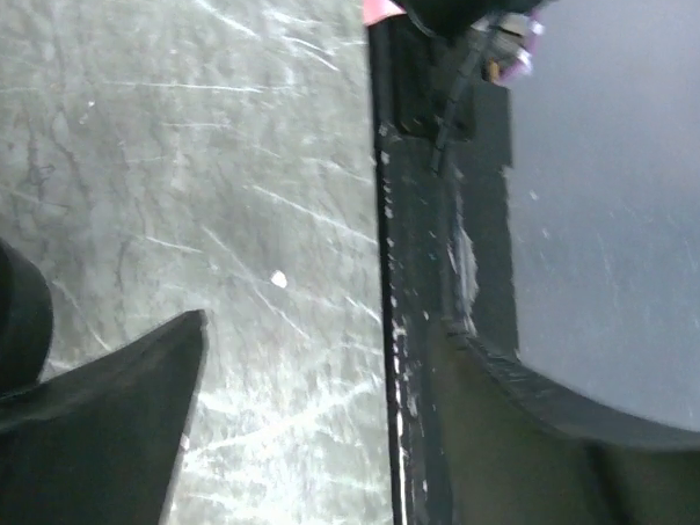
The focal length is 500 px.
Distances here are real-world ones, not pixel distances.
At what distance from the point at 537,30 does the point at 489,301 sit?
0.231 m

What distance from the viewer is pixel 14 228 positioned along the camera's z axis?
0.239 m

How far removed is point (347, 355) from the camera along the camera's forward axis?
32.5 centimetres

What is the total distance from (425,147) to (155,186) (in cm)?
19.0

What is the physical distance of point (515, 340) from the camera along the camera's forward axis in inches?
15.53

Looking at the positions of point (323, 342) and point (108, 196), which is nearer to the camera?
point (108, 196)

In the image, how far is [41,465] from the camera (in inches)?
2.65

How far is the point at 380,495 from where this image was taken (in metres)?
0.331

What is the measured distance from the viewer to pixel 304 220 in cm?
31.6

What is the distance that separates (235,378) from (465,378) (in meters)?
0.203

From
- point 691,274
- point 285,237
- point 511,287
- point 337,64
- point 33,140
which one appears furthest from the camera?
point 691,274

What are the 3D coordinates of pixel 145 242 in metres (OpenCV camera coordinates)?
(-0.111, -0.011, 0.268)

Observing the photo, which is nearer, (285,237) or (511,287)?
(285,237)

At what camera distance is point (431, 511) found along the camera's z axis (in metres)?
0.349

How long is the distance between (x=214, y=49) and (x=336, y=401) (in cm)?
22.9

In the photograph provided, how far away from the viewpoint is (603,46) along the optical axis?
476 mm

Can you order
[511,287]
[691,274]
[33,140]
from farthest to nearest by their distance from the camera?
1. [691,274]
2. [511,287]
3. [33,140]

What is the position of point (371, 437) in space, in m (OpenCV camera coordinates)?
(0.014, 0.116, 0.331)

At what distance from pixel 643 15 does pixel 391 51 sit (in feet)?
1.086

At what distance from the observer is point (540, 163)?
423mm

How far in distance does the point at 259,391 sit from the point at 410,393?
11.0 centimetres

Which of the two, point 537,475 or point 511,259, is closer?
point 537,475

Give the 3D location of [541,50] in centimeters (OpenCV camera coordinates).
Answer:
(16.5, -18.2, 43.3)
